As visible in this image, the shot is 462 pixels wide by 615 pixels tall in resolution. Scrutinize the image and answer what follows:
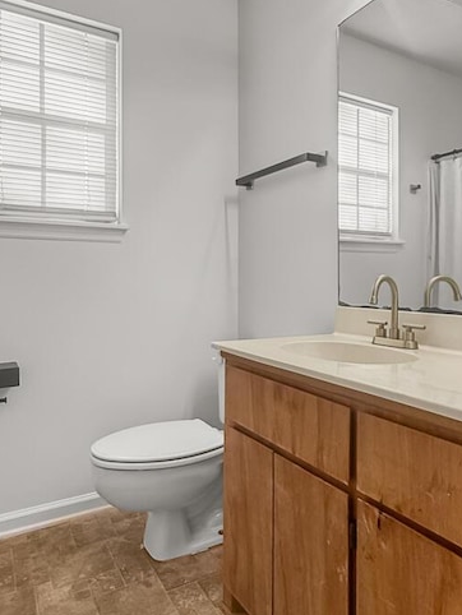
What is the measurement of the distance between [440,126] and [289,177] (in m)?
0.79

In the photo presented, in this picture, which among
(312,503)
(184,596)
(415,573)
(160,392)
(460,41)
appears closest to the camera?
(415,573)

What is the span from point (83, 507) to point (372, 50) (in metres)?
2.24

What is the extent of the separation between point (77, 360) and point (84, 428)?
1.01 feet

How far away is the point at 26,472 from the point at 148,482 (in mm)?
734

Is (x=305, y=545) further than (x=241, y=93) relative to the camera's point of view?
No

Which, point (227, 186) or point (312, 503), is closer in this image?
point (312, 503)

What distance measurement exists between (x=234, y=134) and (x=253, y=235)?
57 cm

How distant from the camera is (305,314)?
2065 mm

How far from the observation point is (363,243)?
175cm

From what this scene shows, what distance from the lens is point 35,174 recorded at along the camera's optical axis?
2.13m

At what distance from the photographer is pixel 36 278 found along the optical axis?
6.95ft

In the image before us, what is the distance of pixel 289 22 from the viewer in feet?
6.88

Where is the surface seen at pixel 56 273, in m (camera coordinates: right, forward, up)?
(-0.75, 2.16, 0.15)

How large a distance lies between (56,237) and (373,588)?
180 centimetres

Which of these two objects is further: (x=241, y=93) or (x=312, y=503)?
(x=241, y=93)

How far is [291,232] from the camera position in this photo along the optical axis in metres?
2.14

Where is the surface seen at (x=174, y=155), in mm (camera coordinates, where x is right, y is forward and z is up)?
(-271, 2371, 762)

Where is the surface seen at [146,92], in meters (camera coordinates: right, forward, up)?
(-0.40, 2.29, 1.04)

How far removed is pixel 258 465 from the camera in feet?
4.38

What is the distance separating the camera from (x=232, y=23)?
249 centimetres

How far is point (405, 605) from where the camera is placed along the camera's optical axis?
2.83 feet

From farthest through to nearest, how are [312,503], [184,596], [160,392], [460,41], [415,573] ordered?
1. [160,392]
2. [184,596]
3. [460,41]
4. [312,503]
5. [415,573]
